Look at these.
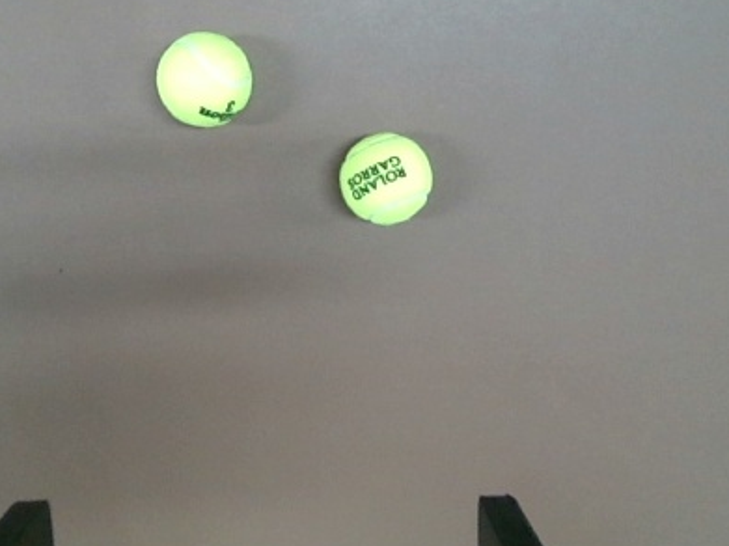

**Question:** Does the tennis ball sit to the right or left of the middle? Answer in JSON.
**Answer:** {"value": "left"}

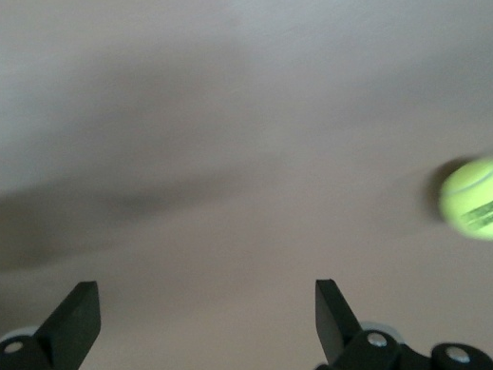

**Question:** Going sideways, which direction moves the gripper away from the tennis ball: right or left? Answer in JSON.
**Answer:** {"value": "left"}

